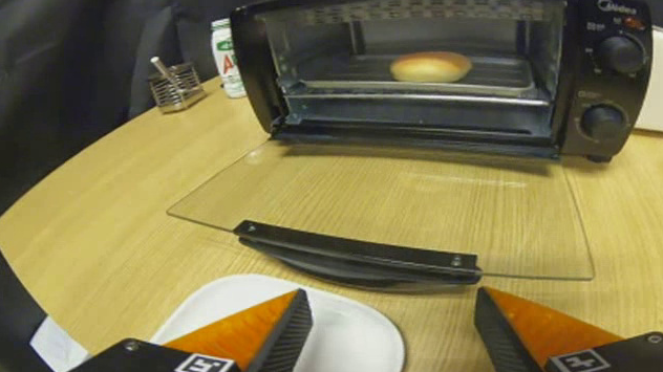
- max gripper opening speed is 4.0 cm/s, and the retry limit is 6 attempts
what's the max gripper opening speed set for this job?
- 4.0 cm/s
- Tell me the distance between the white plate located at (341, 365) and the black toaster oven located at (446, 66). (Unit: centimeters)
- 29.6 cm.
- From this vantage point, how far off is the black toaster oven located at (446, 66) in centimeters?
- 29.6 cm.
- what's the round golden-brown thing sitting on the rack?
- it looks like a bread roll or bun.
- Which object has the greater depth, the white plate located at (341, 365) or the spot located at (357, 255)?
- The spot located at (357, 255).
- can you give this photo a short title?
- gripper at the open oven
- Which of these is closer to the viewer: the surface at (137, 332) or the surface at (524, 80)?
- The surface at (137, 332).
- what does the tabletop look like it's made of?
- light wood or wood-look laminate
